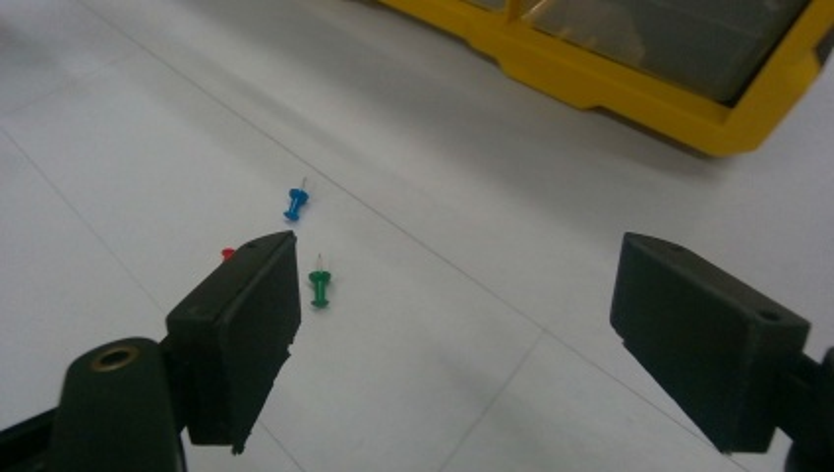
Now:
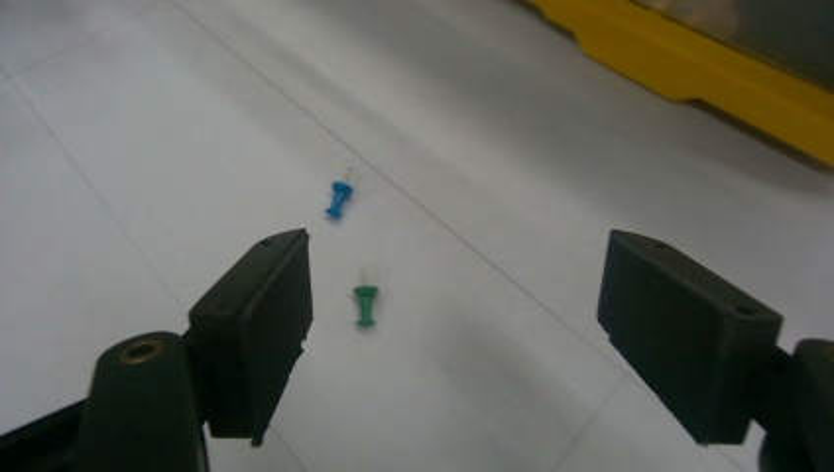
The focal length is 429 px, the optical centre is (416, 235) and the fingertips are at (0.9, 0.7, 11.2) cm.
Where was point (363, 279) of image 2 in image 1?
[317, 267]
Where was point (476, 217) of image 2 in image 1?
[417, 212]
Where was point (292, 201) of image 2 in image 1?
[253, 208]
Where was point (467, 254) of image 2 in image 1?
[409, 243]
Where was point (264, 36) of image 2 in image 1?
[228, 74]
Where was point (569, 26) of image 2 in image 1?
[493, 54]
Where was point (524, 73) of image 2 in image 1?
[455, 93]
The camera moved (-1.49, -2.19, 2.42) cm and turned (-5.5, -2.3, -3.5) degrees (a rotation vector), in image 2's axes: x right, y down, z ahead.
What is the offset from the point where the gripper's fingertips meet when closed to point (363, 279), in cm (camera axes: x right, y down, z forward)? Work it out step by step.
Same point in image 1: (317, 267)
Lens distortion: small
With the camera's turn undone = (317, 267) rotated by (5.5, 2.3, 3.5) degrees = (335, 220)
Shift in y = 220 - 279 = -59 px
Pixels from centre = 220 - 235 = -15 px
Depth = (focal length * move down - pixels from centre * move ahead) / shift = (429 * (-2.19) - (-15) * 2.42) / (-59) = (-939.51 - (-36.3)) / (-59) = -903.21 / (-59) = 15.3 cm
Right of the camera = (x - centre x) * depth / focal length = (363 - 416) * 15.3 / 429 = -1.9 cm
Down from the camera = (y - centre y) * depth / focal length = (279 - 235) * 15.3 / 429 = 1.6 cm
From the fingertips = (right, down, depth) - fingertips = (-1.9, 1.6, 15.3) - (0.9, 0.7, 11.2) = (-2.8, 0.9, 4.1) cm
Between the fingers? no
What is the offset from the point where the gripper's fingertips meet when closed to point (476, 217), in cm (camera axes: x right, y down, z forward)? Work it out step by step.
Same point in image 1: (417, 212)
Lens distortion: small
With the camera's turn undone = (417, 212) rotated by (5.5, 2.3, 3.5) degrees = (437, 171)
Shift in y = 171 - 217 = -46 px
Pixels from centre = 171 - 235 = -64 px
Depth = (focal length * move down - pixels from centre * move ahead) / shift = (429 * (-2.19) - (-64) * 2.42) / (-46) = (-939.51 - (-154.88)) / (-46) = -784.63 / (-46) = 17.1 cm
Right of the camera = (x - centre x) * depth / focal length = (476 - 416) * 17.1 / 429 = 2.4 cm
Down from the camera = (y - centre y) * depth / focal length = (217 - 235) * 17.1 / 429 = -0.7 cm
From the fingertips = (right, down, depth) - fingertips = (2.4, -0.7, 17.1) - (0.9, 0.7, 11.2) = (1.5, -1.4, 5.9) cm
Between the fingers? no
